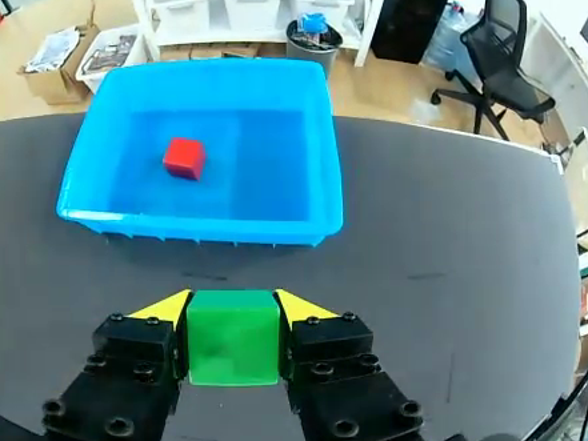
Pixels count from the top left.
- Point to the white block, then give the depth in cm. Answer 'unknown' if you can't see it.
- unknown
- Which sits in front relative to the camera, the blue plastic box seen at (88, 183) or pixel (180, 93)? Answer 'unknown' if you can't see it.
- The blue plastic box seen at (88, 183)
- I'd like to know the distance between pixel (124, 81) and the green cube seen at (232, 339). No need to be exact. Answer 'unknown' if you can't see it.
- 28 centimetres
